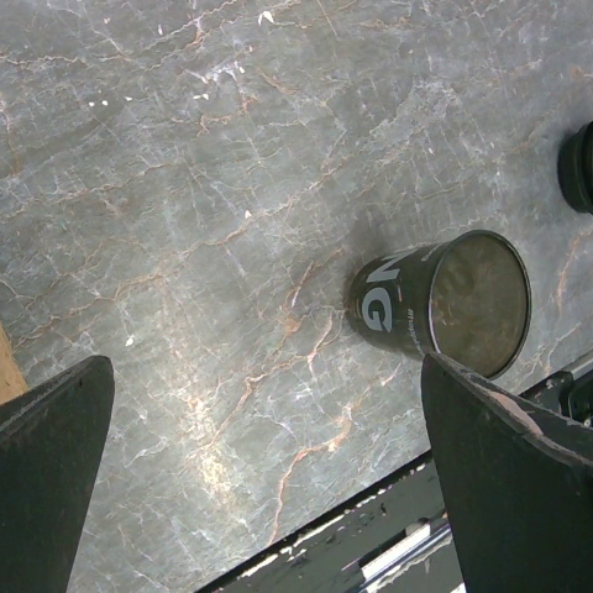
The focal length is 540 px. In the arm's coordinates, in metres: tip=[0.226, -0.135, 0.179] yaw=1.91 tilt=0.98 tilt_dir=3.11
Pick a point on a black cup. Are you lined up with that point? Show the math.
Black cup: at (439, 299)
Spot straight below the gripper: (121, 334)
Offset right in the picture ~ 0.151 m
Offset up in the picture ~ 0.019 m
Picture right, in the arm's axes = (cos(yaw), sin(yaw)) = (cos(1.91), sin(1.91)) = (-0.333, 0.943)
Picture up, in the arm's axes = (-sin(yaw), cos(yaw)) = (-0.943, -0.333)
Move = offset right * picture right + offset up * picture up = 0.151 * (-0.333, 0.943) + 0.019 * (-0.943, -0.333) = (-0.068, 0.136) m
Target = tip + move = (0.226, -0.135) + (-0.068, 0.136) = (0.158, 0.001) m
Length of the move = sqrt((-0.068)**2 + 0.136**2) = 0.152 m
Lined up (within 0.02 m)? 0.152 >= 0.02, so no
